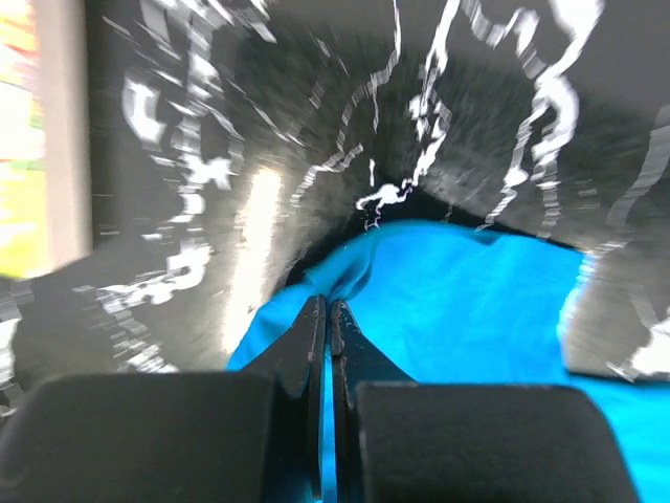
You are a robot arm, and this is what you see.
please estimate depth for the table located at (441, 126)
roughly 17.6 centimetres
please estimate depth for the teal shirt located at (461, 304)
roughly 19.6 centimetres
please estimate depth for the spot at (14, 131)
roughly 16.3 centimetres
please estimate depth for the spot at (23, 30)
roughly 15.1 centimetres
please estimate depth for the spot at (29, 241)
roughly 17.6 centimetres
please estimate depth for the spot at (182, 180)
roughly 19.3 centimetres
